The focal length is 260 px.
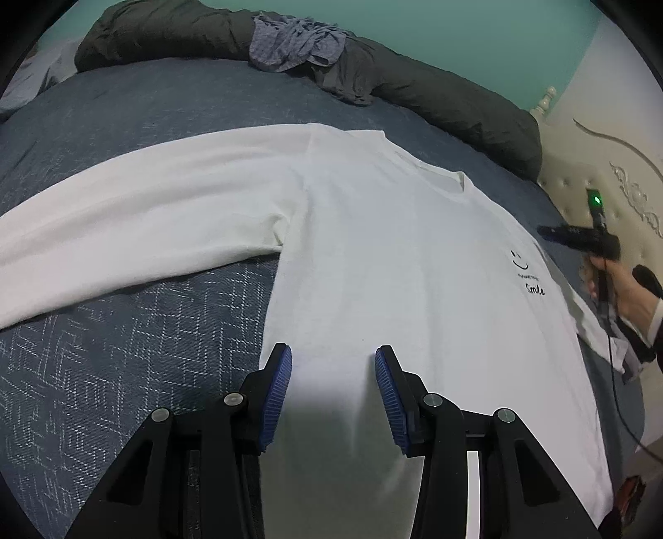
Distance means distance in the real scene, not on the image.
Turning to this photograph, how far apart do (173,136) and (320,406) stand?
0.27 metres

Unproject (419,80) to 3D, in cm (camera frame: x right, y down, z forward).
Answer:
(26.3, -60.8, 55.6)

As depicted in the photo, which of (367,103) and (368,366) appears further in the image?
(367,103)

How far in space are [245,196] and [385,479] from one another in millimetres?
187

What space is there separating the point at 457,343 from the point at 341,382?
9.3 cm

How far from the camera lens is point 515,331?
0.20 meters

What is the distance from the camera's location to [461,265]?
21.6cm

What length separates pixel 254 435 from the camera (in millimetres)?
63

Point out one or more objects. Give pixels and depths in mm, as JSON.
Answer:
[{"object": "blue woven bedspread", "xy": [124, 353], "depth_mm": 86}]

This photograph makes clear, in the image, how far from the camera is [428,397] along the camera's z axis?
78 millimetres

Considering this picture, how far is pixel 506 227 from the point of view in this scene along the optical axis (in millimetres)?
344

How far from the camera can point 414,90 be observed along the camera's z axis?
561mm

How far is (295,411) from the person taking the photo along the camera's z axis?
4.13 inches

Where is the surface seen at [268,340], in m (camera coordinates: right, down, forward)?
(-0.031, 0.028, 0.120)

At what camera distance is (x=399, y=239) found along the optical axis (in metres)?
0.20

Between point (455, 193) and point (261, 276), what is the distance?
316mm

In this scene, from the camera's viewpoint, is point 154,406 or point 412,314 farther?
point 412,314

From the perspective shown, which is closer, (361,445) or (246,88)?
(361,445)
